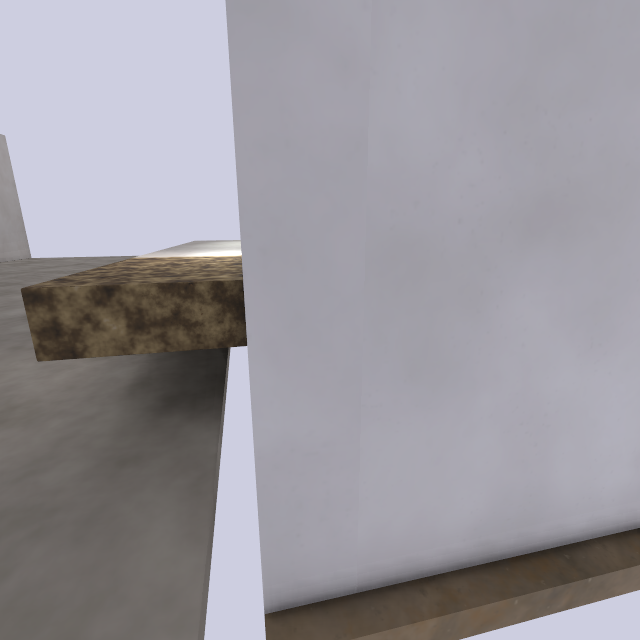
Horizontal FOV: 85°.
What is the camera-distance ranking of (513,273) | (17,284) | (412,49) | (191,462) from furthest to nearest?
(17,284), (191,462), (513,273), (412,49)

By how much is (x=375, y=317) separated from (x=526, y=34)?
11.81 inches

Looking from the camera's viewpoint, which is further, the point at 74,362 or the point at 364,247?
the point at 74,362

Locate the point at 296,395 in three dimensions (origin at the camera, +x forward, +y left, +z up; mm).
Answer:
(370, 25, -80)

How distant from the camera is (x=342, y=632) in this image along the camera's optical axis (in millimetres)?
415

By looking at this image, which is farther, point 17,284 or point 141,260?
point 17,284

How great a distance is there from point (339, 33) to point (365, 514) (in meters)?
0.501

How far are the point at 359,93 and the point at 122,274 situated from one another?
0.781 meters

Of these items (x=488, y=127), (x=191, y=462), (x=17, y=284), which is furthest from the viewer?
(x=17, y=284)

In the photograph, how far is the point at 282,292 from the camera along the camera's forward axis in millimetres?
339

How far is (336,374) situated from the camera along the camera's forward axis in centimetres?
37.3

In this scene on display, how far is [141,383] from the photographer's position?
1110 millimetres

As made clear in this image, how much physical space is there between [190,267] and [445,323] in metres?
0.834

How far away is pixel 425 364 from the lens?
39.4 cm

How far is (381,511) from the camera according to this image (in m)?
0.434

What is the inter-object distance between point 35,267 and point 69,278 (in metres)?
4.853

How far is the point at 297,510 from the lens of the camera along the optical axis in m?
0.407

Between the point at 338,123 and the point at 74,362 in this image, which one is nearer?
the point at 338,123

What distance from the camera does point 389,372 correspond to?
1.269ft

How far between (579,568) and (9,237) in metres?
7.384

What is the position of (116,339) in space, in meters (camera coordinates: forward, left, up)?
(0.744, 0.434, -0.042)

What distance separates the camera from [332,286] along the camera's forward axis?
1.142 ft

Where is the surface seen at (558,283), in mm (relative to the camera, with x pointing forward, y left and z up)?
(405, -277, 42)
